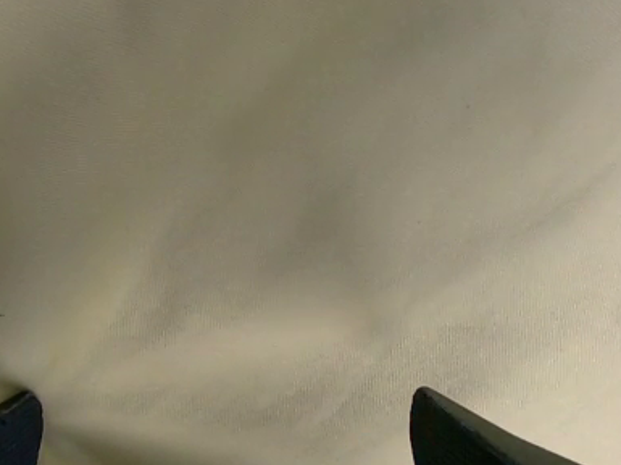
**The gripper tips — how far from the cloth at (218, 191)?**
50 millimetres

